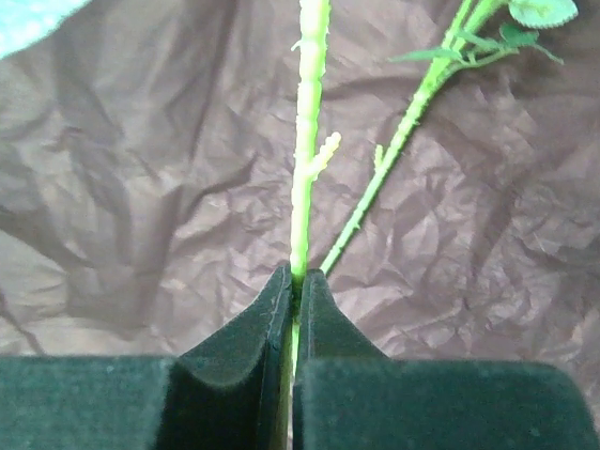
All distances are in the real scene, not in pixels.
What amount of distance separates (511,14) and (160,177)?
21.8 centimetres

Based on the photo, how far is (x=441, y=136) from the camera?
0.835ft

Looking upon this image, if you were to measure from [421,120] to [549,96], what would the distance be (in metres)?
0.066

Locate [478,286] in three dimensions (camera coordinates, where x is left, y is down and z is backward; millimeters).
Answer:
(-100, 35, -256)

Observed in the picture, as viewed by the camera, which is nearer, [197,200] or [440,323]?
[440,323]

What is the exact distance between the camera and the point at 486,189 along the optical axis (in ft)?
0.819

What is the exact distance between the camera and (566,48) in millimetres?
233

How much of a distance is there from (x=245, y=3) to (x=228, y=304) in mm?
188

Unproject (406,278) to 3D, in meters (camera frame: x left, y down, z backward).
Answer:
(-0.062, 0.031, -0.268)

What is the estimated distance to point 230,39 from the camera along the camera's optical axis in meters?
0.282

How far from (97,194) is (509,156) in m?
0.256

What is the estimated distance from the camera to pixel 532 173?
242 millimetres

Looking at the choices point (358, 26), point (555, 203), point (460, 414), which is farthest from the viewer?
point (358, 26)

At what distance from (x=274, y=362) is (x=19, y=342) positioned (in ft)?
1.129

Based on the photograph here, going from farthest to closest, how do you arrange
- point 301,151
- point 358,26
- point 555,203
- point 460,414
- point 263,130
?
point 263,130 → point 358,26 → point 555,203 → point 301,151 → point 460,414

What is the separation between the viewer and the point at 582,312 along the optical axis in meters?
0.237

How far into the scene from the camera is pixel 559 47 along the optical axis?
0.234 meters

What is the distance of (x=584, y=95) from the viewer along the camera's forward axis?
0.231 metres

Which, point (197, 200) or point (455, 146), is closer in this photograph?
point (455, 146)

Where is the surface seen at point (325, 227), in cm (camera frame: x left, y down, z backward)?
(-1.6, 0.1, -28.2)

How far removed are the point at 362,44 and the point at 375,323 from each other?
16.4cm

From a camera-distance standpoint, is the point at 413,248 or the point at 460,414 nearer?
the point at 460,414

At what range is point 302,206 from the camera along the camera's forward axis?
0.402 feet
